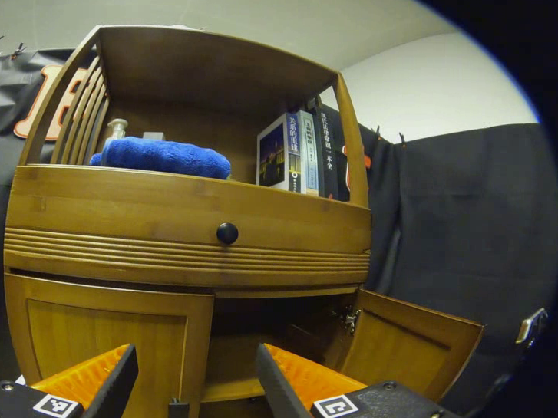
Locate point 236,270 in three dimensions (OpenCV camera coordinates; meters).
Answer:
(-0.050, 0.084, 0.283)

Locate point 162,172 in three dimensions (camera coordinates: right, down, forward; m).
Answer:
(-0.132, -0.051, 0.259)

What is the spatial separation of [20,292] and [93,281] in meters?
0.10

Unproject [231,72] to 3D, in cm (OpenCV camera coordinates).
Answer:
(-8.6, -39.6, 53.1)

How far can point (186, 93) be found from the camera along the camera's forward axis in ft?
1.94

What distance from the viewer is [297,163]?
0.52m

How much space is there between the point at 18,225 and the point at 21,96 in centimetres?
63.0

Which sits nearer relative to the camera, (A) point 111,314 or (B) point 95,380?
(B) point 95,380

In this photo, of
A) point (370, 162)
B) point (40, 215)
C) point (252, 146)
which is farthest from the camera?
point (370, 162)

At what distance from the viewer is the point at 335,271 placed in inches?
14.15

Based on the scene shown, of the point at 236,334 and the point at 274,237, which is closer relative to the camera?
the point at 274,237

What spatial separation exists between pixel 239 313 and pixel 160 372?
42.5 centimetres

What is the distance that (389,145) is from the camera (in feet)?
3.83

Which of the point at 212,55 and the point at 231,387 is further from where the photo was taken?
the point at 212,55

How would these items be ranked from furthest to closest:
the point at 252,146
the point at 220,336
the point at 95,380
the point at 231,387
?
the point at 252,146 → the point at 220,336 → the point at 231,387 → the point at 95,380

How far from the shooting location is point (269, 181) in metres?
0.59

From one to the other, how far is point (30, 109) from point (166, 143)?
57.3cm

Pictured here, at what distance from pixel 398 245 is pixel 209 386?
1.02 m

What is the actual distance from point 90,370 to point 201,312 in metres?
0.20

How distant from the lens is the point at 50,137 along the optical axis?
415 mm

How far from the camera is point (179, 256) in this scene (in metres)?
0.25

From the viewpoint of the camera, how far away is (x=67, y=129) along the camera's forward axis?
313 mm

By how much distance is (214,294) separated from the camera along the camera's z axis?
27.2 centimetres
